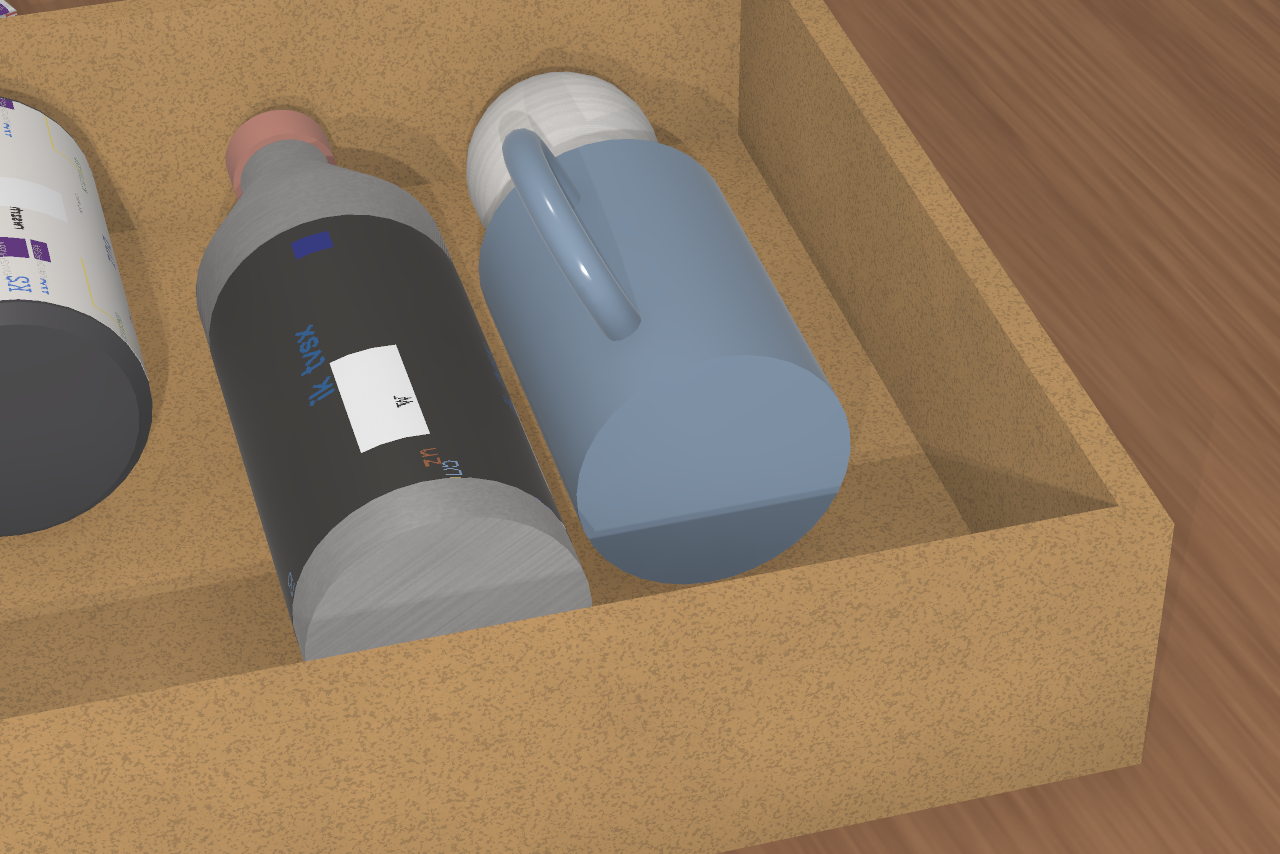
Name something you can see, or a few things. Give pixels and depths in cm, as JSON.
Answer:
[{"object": "mug", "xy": [659, 360], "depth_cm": 74.1}]

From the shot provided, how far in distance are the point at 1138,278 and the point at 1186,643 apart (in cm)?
16.0

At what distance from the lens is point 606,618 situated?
0.662 meters

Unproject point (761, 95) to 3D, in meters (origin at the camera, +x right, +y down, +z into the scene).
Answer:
(0.037, -0.100, 0.917)

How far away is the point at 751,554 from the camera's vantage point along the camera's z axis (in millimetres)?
780

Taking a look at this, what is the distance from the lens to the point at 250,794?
0.657 m

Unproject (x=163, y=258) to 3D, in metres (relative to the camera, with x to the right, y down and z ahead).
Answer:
(-0.140, -0.050, 0.897)

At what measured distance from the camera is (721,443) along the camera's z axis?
755mm

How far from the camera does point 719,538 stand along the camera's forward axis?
77.4 cm

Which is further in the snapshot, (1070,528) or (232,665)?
(232,665)

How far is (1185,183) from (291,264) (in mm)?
302

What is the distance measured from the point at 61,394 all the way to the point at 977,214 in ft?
0.971

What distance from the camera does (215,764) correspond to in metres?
0.649

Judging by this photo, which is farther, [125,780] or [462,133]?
[462,133]

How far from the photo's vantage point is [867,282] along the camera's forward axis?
2.778ft

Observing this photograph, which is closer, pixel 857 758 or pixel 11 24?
pixel 857 758

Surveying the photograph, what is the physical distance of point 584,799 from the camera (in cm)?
68.7

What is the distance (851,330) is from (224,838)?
0.920 feet
